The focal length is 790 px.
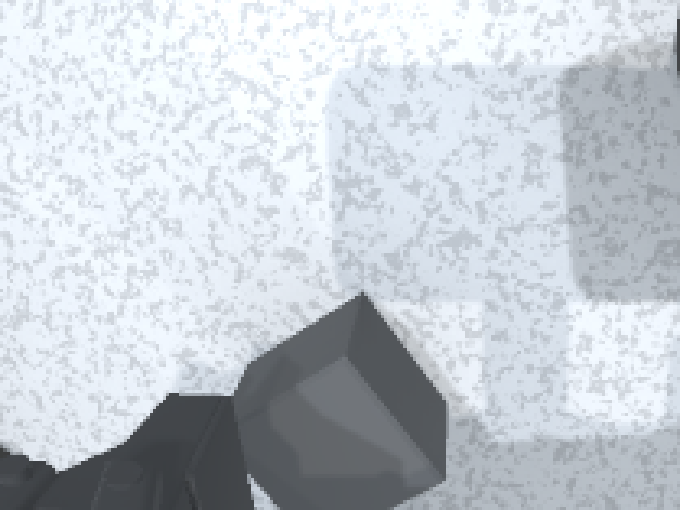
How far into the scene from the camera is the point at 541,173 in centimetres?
12.9

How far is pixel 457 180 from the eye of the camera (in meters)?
0.131

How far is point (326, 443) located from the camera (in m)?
0.121

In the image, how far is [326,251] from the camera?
13.9 cm

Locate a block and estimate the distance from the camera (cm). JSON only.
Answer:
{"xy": [340, 423], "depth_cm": 11.9}

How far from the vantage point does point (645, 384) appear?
139mm

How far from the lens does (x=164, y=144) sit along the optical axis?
0.448 feet
